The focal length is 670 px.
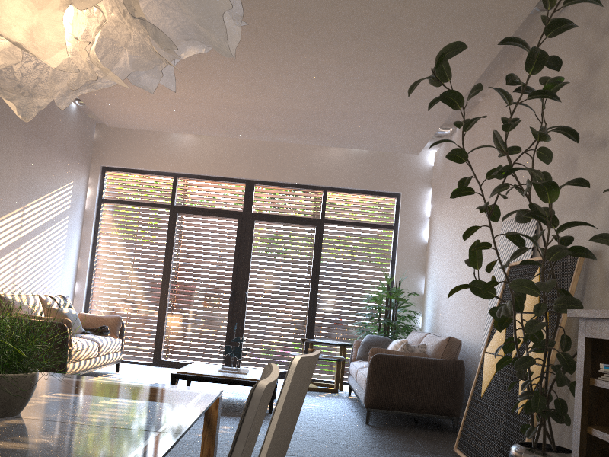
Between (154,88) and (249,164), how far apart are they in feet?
26.5

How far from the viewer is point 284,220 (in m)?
10.2

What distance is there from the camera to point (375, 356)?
257 inches

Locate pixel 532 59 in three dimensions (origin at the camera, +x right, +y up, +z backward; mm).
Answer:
(1324, 983, -3977)

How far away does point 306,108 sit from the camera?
8.09m

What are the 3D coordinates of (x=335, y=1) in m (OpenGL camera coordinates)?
(0.24, 1.75, -5.27)

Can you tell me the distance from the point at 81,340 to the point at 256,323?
10.6ft

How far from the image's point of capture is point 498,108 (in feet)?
22.6

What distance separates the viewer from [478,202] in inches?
288

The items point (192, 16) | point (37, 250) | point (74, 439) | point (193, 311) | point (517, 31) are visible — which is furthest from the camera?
point (193, 311)

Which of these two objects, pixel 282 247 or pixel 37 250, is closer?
pixel 37 250

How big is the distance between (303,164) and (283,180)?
391 mm

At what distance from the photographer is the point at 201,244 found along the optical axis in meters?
10.2

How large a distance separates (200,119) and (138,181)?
1.86 meters

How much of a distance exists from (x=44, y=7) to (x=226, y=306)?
8669 mm

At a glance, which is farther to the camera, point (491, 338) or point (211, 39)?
point (491, 338)

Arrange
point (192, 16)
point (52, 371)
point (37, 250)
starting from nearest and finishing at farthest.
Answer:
point (192, 16) → point (52, 371) → point (37, 250)

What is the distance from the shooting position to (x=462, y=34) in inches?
223

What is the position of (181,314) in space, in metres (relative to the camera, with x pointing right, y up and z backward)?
(-1.85, -1.29, -10.04)

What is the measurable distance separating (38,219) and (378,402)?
477cm

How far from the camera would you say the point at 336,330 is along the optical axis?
10.0m

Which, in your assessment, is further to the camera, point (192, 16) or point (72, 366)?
point (72, 366)

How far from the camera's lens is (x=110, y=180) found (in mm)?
10271
